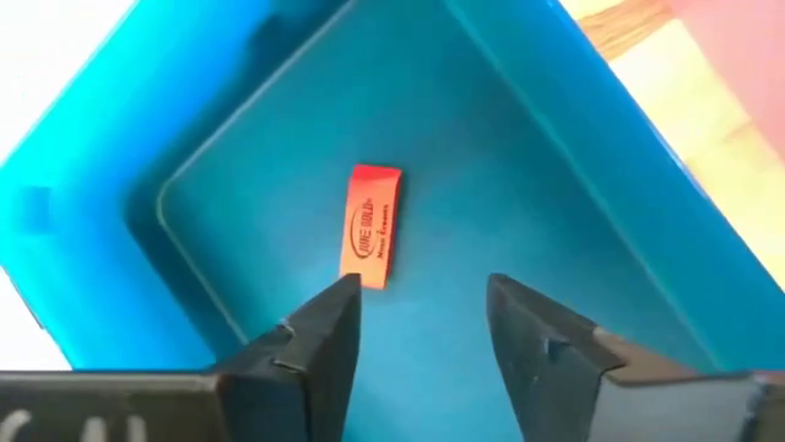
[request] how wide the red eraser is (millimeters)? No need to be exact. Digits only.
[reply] 21
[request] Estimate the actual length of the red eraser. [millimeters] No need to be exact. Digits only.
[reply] 50
